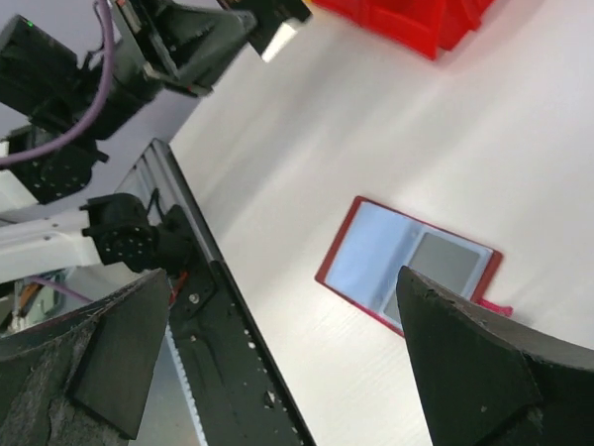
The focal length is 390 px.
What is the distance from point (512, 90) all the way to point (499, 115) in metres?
0.03

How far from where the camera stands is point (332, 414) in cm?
37.0

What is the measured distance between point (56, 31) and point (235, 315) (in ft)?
1.69

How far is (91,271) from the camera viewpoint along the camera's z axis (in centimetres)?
76.8

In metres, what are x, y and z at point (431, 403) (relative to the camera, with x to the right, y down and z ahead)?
(0.040, 0.054, 0.115)

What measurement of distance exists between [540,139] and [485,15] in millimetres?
160

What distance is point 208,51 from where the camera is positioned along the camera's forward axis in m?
0.33

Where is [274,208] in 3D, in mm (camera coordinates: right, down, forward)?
(-29, -19, 505)

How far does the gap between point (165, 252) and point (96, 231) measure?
9.9 cm

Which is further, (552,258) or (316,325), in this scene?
(316,325)

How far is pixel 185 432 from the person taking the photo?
18.71 inches

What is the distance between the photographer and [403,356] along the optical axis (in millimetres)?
346

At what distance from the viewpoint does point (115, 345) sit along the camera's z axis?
99mm

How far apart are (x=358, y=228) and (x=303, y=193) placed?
101 mm

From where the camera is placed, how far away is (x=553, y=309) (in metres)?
0.29

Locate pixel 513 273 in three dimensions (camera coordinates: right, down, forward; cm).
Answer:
(17.5, 4.0, 31.2)

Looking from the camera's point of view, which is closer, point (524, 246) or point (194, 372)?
point (524, 246)

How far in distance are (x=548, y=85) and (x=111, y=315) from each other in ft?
1.28

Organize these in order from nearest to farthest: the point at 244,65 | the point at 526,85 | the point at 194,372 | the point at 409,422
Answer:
the point at 409,422 < the point at 526,85 < the point at 194,372 < the point at 244,65

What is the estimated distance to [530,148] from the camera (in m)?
0.33

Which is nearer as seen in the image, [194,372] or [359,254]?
[359,254]

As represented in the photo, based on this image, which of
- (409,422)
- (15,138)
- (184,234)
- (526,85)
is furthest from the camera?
(184,234)

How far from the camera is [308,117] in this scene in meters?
0.52
